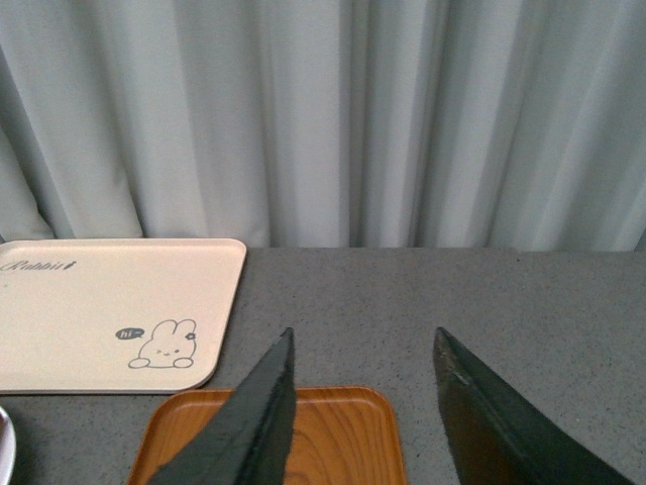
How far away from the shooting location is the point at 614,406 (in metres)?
0.38

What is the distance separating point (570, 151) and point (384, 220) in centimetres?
26.4

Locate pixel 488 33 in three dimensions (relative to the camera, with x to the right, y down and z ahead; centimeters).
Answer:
(19.5, -25.2, 47.1)

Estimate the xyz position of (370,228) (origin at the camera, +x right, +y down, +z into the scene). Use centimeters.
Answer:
(7.3, -2.8, 61.9)

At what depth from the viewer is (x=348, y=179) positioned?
0.56 meters

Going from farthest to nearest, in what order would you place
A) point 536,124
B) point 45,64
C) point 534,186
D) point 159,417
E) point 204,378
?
point 534,186 → point 536,124 → point 45,64 → point 204,378 → point 159,417

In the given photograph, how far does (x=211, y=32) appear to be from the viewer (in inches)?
17.56

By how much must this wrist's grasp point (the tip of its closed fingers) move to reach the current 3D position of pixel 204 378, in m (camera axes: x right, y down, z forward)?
(-0.126, 0.107, 0.296)

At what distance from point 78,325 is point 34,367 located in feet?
0.21

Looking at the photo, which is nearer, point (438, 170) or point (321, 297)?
point (321, 297)

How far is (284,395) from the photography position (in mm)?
80

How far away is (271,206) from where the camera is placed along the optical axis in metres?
0.59

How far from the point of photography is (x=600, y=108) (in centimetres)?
50.1

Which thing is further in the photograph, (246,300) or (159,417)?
(246,300)

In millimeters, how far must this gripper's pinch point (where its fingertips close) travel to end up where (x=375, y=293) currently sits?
431

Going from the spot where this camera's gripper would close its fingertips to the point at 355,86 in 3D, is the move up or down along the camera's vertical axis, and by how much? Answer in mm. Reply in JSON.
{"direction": "up", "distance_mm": 223}

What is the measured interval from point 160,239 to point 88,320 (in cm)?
16.4

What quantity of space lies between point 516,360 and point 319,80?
15.25 inches

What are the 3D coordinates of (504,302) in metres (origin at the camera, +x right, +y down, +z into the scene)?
(0.230, 0.070, 0.509)

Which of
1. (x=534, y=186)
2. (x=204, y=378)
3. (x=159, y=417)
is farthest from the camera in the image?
(x=534, y=186)

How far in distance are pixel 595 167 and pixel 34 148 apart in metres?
0.77

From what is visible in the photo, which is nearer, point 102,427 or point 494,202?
point 102,427

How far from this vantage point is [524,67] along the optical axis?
501 millimetres

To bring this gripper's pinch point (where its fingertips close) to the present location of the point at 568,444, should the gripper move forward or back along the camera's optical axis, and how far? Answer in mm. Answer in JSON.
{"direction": "back", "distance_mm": 36}

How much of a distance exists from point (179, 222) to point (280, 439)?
55.8 cm

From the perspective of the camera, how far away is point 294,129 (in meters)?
0.52

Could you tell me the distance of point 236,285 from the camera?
20.73 inches
